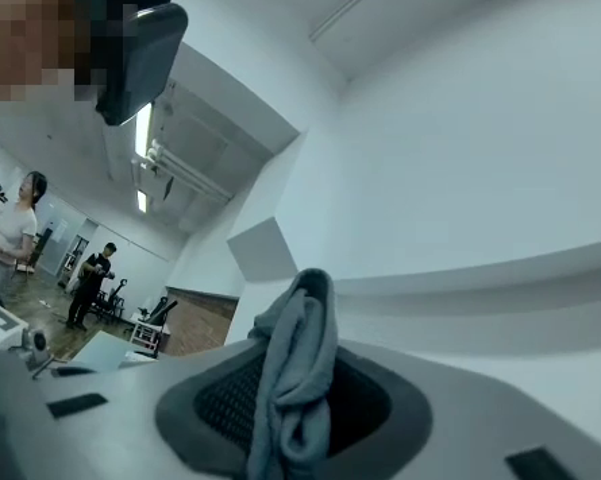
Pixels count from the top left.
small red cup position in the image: Not found.
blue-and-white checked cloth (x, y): Blue-and-white checked cloth not visible.
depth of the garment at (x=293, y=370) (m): 0.09
